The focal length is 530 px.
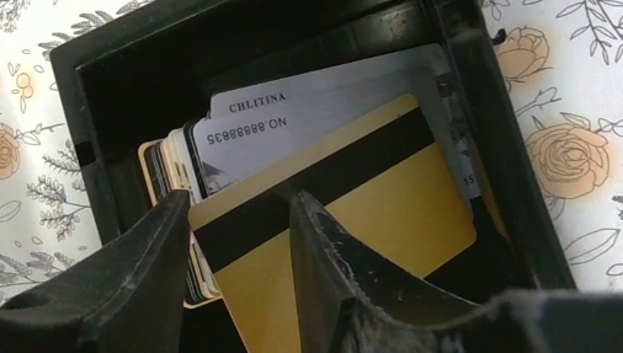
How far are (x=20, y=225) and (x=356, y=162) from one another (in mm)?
201

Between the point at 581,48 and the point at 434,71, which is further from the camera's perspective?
the point at 581,48

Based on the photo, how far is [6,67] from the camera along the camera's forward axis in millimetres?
253

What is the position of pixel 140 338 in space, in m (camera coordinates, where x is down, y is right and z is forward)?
(0.022, -0.024, 0.073)

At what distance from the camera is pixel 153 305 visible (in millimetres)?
83

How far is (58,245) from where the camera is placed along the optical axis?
257 millimetres

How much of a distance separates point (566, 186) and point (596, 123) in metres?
0.023

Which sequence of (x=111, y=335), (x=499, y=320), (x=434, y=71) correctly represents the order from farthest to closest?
(x=434, y=71) → (x=111, y=335) → (x=499, y=320)

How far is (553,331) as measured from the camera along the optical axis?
35mm

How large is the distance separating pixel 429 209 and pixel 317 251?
2.48 inches

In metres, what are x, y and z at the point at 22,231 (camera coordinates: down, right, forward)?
(0.029, -0.150, 0.262)

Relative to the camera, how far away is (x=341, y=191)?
147mm

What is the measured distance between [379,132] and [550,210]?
8.2 cm

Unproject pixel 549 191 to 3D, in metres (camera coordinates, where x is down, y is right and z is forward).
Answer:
(0.005, 0.082, 0.197)

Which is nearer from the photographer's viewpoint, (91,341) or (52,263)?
(91,341)

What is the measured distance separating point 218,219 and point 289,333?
0.038 meters

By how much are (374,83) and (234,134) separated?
43 mm

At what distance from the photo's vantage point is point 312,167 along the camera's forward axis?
0.144 meters

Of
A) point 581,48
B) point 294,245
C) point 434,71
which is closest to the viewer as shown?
point 294,245

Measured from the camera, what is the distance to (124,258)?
0.300 feet

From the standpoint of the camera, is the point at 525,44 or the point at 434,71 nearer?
the point at 434,71

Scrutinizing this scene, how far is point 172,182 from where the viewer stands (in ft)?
0.498

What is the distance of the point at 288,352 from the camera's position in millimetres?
152
